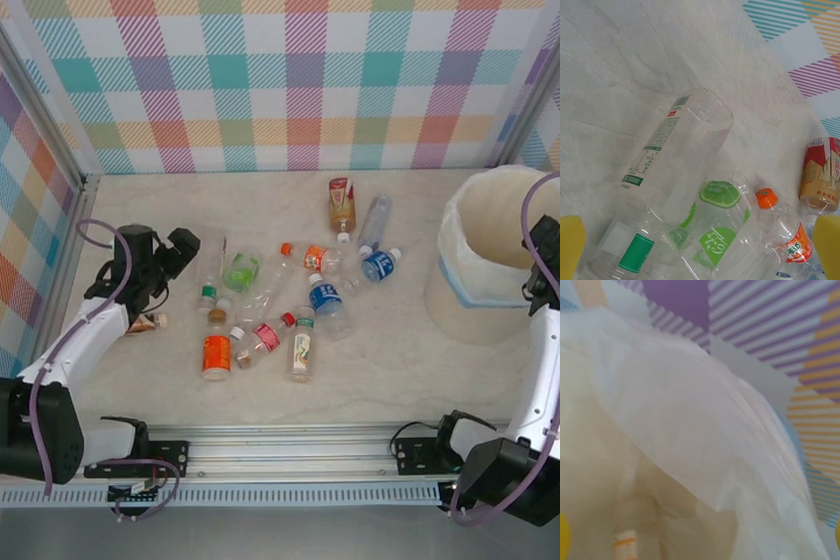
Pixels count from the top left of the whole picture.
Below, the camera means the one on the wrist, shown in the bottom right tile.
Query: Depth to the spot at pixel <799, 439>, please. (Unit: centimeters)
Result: 24.1cm
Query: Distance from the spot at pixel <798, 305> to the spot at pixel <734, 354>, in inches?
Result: 3.0in
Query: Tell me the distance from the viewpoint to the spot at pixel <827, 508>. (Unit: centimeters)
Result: 28.1cm
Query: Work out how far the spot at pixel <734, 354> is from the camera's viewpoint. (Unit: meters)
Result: 0.230m
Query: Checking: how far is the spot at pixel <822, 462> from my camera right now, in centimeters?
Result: 23.9cm
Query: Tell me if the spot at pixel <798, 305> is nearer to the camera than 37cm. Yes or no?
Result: yes
